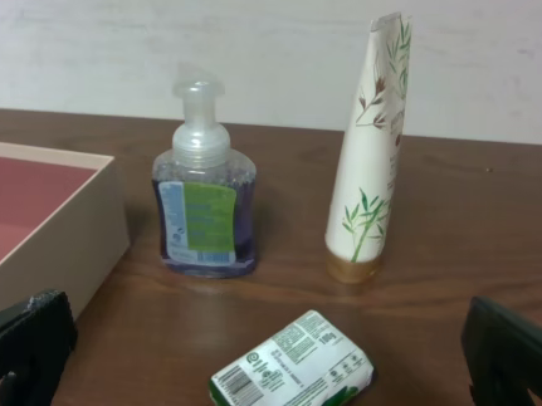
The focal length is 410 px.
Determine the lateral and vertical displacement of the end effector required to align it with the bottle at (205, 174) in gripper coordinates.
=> left: 4.1 centimetres, down: 4.8 centimetres
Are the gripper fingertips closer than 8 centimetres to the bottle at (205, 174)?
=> no
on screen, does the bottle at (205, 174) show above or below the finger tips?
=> above
